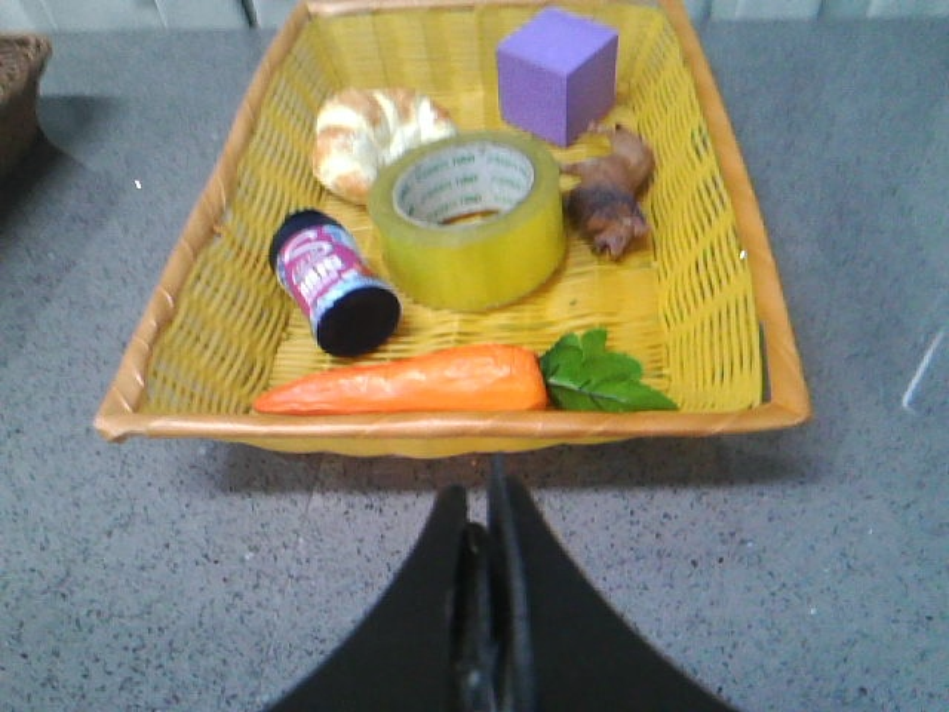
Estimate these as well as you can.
**Question:** In Hebrew reading order, which of the green leaf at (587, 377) or the croissant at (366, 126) would be read last?
**Answer:** The croissant.

**Question:** Cropping away the lower part of the picture bit by bit, which of the green leaf or the croissant is the last to remain?
**Answer:** The croissant.

